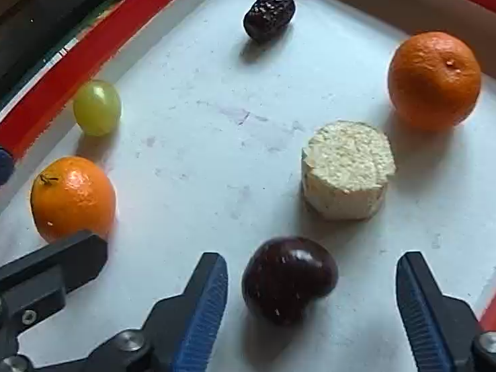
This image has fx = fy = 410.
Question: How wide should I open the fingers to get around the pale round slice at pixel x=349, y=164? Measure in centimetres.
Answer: Approximately 3.0 cm.

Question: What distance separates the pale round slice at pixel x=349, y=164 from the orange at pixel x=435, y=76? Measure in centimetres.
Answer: Around 4.2 cm, point to point.

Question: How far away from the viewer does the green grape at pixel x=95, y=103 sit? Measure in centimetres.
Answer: Roughly 16.1 cm from the viewpoint.

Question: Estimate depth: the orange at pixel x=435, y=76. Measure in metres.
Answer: Close to 0.133 m.

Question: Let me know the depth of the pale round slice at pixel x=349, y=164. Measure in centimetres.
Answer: Approximately 13.1 cm.

